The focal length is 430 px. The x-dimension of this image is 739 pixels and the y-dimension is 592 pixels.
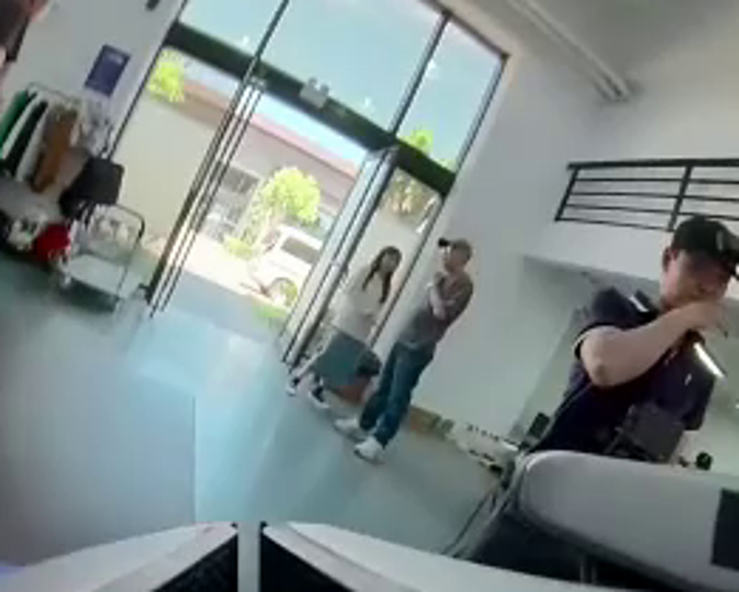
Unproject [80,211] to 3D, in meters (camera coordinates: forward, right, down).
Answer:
(3.190, -2.519, -0.811)

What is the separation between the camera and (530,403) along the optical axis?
5826 mm

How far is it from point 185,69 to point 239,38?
0.653 meters

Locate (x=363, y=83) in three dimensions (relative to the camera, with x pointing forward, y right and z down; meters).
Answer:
(4.537, 0.018, -2.332)

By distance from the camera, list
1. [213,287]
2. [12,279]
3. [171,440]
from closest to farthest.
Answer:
[171,440] → [12,279] → [213,287]

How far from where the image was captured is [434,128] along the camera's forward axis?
4918 millimetres

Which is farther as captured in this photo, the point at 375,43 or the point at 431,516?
the point at 375,43

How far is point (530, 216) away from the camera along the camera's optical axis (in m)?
5.293

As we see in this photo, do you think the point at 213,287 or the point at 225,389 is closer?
the point at 225,389

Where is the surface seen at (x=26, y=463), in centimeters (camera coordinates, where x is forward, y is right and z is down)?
(30.6, -32.3, 16.5)

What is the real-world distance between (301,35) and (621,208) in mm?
3853

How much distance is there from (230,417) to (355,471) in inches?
37.71

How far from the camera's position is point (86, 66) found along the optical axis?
3131 mm

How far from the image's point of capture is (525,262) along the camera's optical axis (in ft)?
17.645

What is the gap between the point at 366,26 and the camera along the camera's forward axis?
444.0cm

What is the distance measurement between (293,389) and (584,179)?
13.803 ft

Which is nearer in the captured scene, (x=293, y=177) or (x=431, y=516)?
(x=431, y=516)

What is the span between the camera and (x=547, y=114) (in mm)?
5162

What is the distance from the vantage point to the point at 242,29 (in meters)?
3.902

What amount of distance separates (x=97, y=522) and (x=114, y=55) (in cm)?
437.3

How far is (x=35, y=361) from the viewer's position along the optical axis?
0.466 meters

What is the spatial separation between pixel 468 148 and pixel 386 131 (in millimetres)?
1017

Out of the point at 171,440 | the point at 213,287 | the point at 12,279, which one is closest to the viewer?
the point at 171,440
